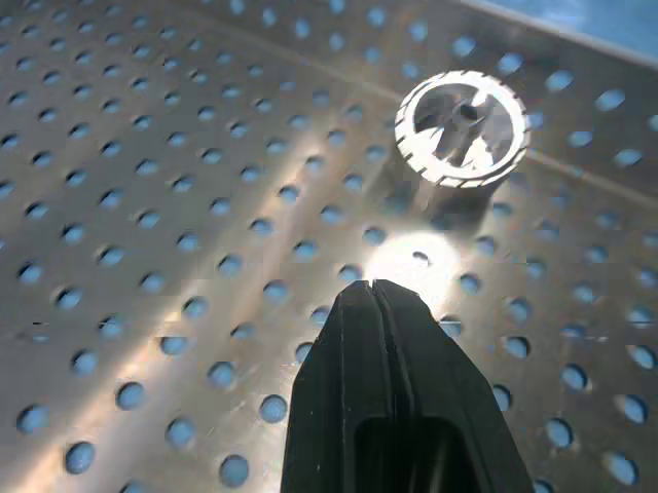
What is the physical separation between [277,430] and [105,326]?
6.6 centimetres

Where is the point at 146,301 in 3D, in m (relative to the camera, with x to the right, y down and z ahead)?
(-0.060, 0.019, 0.137)

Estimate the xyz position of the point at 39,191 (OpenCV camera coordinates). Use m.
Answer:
(-0.108, -0.021, 0.154)

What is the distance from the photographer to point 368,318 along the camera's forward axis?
7.8 centimetres

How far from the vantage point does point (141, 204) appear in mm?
151

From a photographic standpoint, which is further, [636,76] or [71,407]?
[636,76]

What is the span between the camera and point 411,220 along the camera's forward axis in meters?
0.15

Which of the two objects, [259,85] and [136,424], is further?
[259,85]

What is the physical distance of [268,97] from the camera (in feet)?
0.59

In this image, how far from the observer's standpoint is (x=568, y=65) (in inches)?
6.41

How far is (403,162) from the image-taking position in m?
0.15

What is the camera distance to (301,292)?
138mm

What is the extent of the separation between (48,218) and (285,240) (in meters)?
0.09

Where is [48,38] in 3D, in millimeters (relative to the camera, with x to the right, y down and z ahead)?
(-135, -102, 199)

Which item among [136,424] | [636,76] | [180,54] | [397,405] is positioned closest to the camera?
[397,405]

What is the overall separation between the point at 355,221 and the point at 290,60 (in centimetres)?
9.3

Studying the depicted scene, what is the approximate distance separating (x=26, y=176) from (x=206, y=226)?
0.254ft

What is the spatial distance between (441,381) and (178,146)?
0.14 meters

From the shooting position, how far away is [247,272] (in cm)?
14.0

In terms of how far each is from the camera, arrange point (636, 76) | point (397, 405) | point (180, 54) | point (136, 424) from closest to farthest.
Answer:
point (397, 405)
point (136, 424)
point (636, 76)
point (180, 54)

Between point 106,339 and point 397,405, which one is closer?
point 397,405

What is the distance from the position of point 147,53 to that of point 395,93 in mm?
120

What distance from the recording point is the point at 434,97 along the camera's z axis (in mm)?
147
